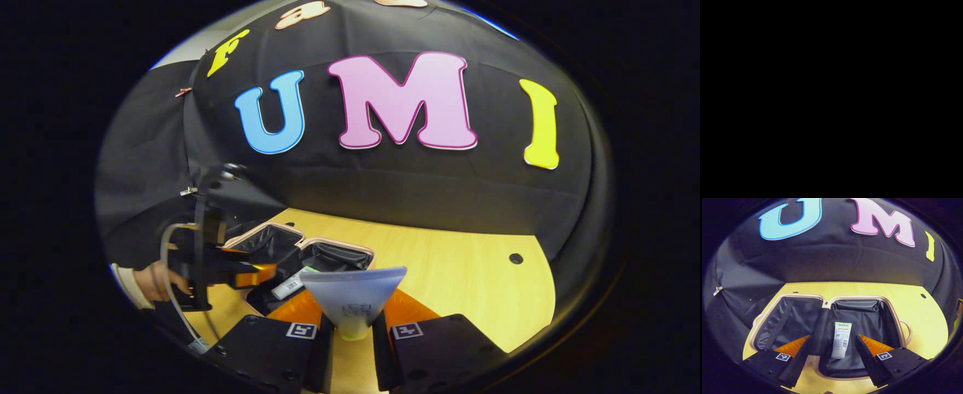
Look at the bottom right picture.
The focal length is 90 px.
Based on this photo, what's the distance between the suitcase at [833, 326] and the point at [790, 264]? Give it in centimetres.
38.4 centimetres.
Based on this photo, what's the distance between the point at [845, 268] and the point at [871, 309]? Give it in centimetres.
25.0 centimetres.
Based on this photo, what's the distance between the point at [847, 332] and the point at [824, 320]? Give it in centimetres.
8.4 centimetres.
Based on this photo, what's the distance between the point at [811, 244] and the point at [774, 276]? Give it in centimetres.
35.8 centimetres.
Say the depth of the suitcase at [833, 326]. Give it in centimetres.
27.2 centimetres.
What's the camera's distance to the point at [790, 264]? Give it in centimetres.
38.4 centimetres.
